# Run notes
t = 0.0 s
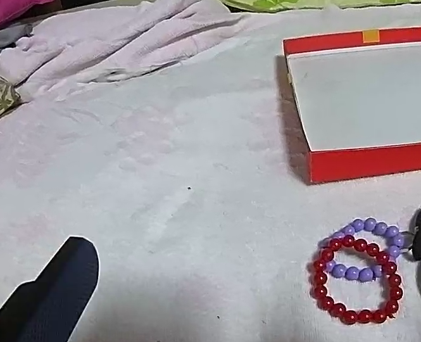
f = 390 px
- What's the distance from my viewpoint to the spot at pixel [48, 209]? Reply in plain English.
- Somewhere near 370 mm.
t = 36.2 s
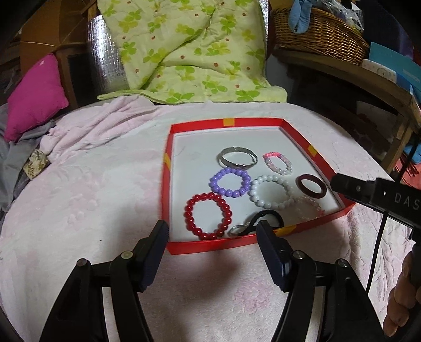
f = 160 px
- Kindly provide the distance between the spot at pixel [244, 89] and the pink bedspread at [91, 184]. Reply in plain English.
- That's roughly 652 mm.
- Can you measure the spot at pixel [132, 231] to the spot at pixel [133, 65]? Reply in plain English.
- Straight line: 780 mm.
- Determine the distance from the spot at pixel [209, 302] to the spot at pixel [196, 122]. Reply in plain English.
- Best guess: 321 mm.
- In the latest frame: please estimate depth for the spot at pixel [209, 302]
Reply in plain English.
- The spot at pixel [209, 302] sits about 122 mm away.
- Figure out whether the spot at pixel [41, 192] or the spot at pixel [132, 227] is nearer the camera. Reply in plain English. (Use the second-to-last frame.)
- The spot at pixel [132, 227], I think.
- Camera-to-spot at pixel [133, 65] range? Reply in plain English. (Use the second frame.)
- It's about 609 mm away.
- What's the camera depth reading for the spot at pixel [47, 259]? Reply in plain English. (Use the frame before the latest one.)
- The spot at pixel [47, 259] sits about 318 mm away.
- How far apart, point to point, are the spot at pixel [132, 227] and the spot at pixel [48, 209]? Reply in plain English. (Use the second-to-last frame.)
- Best guess: 105 mm.
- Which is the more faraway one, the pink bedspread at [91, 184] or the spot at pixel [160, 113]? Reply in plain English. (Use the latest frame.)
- The spot at pixel [160, 113] lies farther out.
